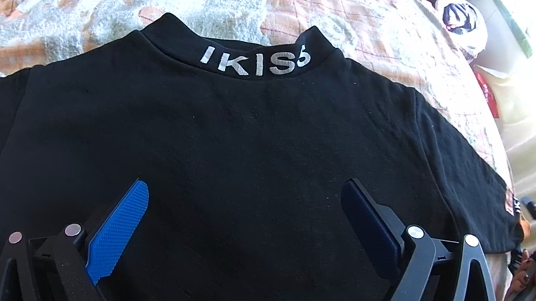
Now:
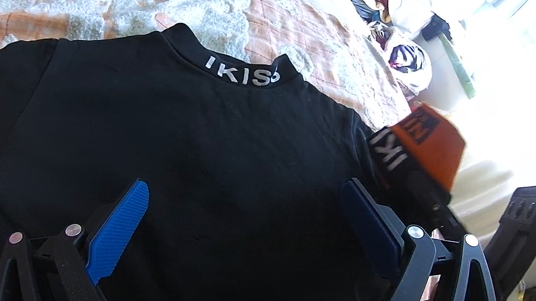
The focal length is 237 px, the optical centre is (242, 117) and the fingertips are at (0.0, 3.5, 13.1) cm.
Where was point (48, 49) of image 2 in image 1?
[21, 81]
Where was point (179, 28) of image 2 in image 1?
[163, 21]
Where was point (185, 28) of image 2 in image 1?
[172, 19]
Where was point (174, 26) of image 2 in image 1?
[158, 20]
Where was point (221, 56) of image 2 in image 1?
[225, 43]
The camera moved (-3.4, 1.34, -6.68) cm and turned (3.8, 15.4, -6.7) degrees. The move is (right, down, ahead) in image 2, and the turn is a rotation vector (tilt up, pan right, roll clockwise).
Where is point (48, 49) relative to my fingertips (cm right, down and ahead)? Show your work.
Match in image 1: (21, 81)
Lens distortion: too large to triangulate
Depth ≈ 14.3 cm
Right of the camera ≈ -16.4 cm
Down from the camera ≈ -5.8 cm
From the fingertips = (right, down, depth) − fingertips = (-16.4, -5.8, 14.3) − (0.0, 3.5, 13.1) = (-16.4, -9.3, 1.2) cm
Between the fingers? no
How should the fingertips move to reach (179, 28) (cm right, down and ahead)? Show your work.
Match in image 1: (163, 21)
Lens distortion: large, but it mostly cancels out here
Without the rotation = (163, 21) rotated by (-3.8, -15.4, 6.7) degrees = (100, 14)
Parallax in x = 100 − 179 = -79 px
Pixels from centre = 100 − 242 = -142 px
Depth = (focal length × move right − pixels from centre × move ahead) ÷ parallax = (237 × (-3.4) − (-142) × (-6.68)) ÷ (-79) = (-805.8 − 948.56) ÷ (-79) = -1754.36 ÷ (-79) = 22.2 cm
Right of the camera ≈ -6.4 cm
Down from the camera ≈ -9.0 cm
From the fingertips = (right, down, depth) − fingertips = (-6.4, -9.0, 22.2) − (0.0, 3.5, 13.1) = (-6.4, -12.5, 9.1) cm
Between the fingers? no
